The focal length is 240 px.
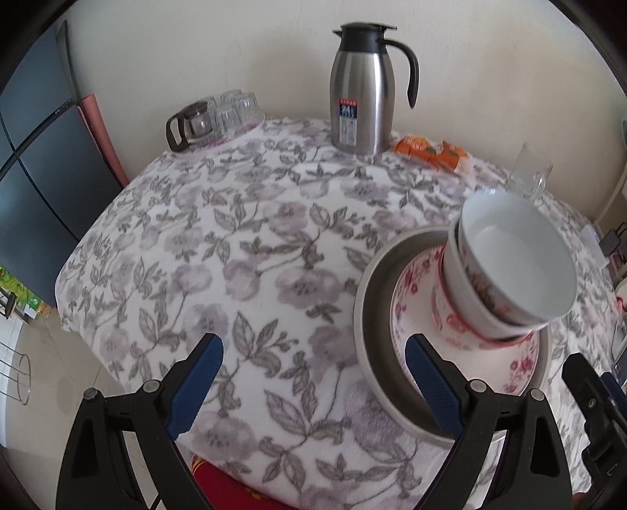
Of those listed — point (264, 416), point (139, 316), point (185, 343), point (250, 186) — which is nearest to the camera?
point (264, 416)

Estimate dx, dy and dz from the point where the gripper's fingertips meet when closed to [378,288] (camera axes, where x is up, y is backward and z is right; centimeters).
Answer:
(1.7, -8.2, 6.0)

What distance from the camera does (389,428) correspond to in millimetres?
188

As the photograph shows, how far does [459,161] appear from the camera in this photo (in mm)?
362

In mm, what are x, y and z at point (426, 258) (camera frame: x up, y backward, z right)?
(12, -229, 118)

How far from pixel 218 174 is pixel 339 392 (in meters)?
0.436

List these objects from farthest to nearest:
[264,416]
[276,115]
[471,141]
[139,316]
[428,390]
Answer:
[276,115] > [471,141] > [139,316] > [264,416] > [428,390]

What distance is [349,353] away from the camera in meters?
0.235

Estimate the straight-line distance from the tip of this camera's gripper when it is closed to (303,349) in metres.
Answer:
0.121

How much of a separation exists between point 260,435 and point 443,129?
68.5 centimetres

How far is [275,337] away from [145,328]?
7.23 inches

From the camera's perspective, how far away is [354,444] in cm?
18.3

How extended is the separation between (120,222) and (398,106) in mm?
692

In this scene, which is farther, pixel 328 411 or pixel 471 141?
pixel 471 141

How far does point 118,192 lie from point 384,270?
61.81 inches

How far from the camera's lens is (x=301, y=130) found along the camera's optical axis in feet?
1.680

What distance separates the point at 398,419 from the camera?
0.475ft

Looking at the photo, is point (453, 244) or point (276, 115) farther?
point (276, 115)

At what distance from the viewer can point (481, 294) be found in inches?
4.74

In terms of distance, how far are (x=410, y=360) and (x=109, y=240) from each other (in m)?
0.542

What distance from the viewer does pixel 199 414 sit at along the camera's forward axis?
20.3cm

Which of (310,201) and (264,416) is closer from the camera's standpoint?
(264,416)

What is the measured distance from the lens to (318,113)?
551 millimetres

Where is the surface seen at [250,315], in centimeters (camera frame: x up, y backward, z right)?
(-5.2, -26.5, -7.0)

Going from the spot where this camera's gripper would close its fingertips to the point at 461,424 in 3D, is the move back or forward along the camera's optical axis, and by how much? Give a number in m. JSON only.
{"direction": "back", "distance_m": 0.076}

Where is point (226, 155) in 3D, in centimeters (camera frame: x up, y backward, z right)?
(25.6, -47.2, -19.3)

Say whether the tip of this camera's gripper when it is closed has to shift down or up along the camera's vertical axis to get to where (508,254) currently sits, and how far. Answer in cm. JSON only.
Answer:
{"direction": "up", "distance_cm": 4.7}
